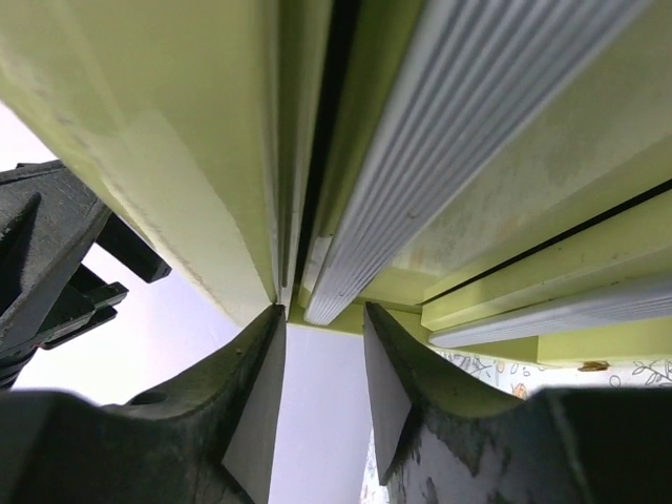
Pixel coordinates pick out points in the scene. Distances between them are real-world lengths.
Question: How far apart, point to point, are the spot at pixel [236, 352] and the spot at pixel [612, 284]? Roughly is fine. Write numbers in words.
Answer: Nine centimetres

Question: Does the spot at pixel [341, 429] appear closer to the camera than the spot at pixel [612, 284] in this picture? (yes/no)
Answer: No

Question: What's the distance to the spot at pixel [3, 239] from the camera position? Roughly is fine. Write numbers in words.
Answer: Sixteen centimetres

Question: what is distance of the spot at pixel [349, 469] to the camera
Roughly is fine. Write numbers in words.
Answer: Seventy-five centimetres

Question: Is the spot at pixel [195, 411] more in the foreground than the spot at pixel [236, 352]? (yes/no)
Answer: Yes

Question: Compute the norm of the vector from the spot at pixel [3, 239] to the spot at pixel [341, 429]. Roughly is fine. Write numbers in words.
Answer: Sixty-seven centimetres

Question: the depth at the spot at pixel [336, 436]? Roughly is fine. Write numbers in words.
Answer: Seventy-five centimetres

